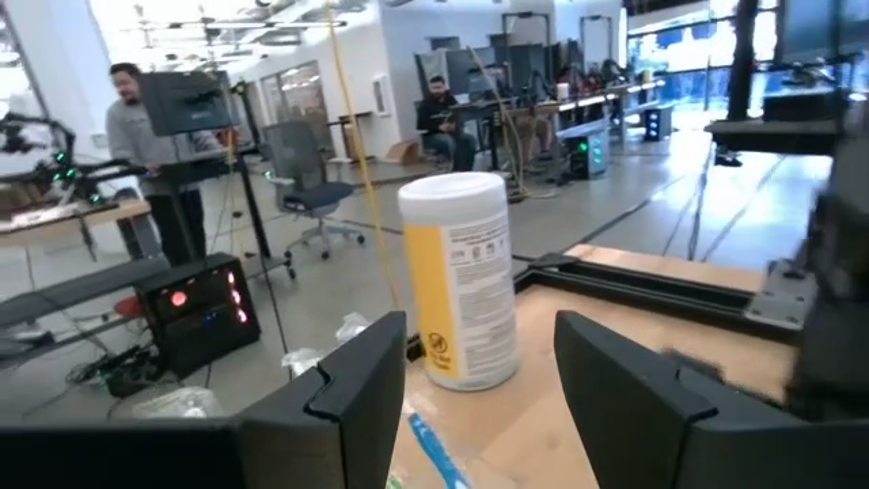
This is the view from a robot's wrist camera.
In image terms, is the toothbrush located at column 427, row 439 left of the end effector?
Yes

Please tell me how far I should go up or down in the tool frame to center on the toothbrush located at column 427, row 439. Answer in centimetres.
down 16.4

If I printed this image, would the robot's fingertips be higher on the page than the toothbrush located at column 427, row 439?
Yes

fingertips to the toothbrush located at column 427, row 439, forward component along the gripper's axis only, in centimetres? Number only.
13.6

